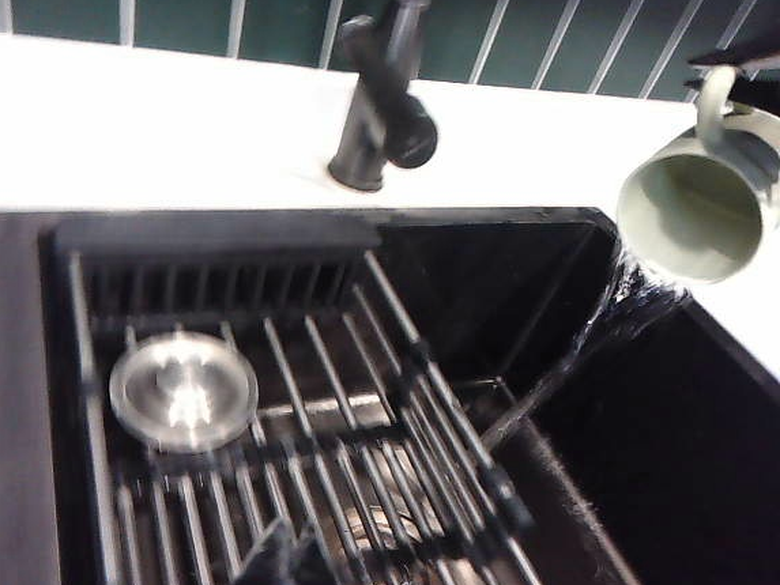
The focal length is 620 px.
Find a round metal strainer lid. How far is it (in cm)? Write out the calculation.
Location: (183, 389)
Edges: (110, 391), (256, 391)
Apparent size = 256 − 110 = 146 px
Physical size ≈ 8.4 cm
Depth = focal length × physical size / apparent size = 620 × 8.4 / 146 = 35.7 cm
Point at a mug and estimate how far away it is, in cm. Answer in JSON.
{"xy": [696, 208], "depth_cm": 40.5}
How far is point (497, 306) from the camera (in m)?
0.586
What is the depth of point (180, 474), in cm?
34.3
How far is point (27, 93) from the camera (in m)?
0.433
